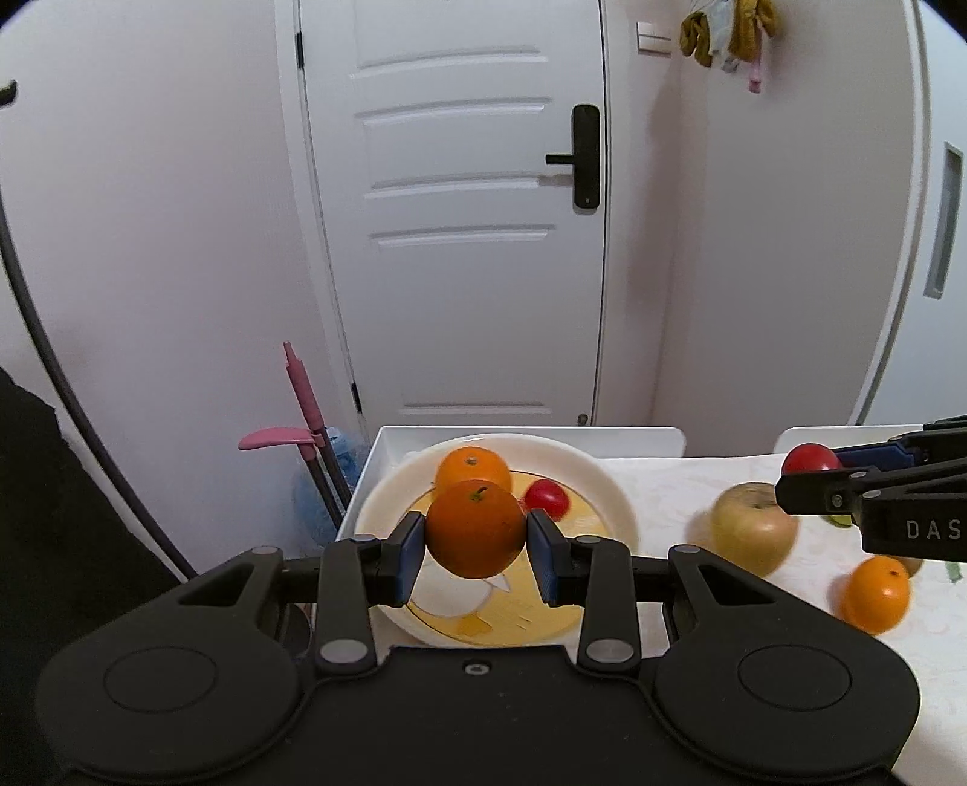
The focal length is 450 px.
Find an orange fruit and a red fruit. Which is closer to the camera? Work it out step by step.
Orange fruit: pixel (475, 522), depth ≈ 13.4 cm
Red fruit: pixel (545, 495), depth ≈ 33.4 cm
Depths: 13.4 < 33.4
Answer: orange fruit
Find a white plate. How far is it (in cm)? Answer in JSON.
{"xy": [562, 462], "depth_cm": 37.0}
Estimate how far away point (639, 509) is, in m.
0.352
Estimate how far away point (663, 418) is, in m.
1.284
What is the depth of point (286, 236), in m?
1.043
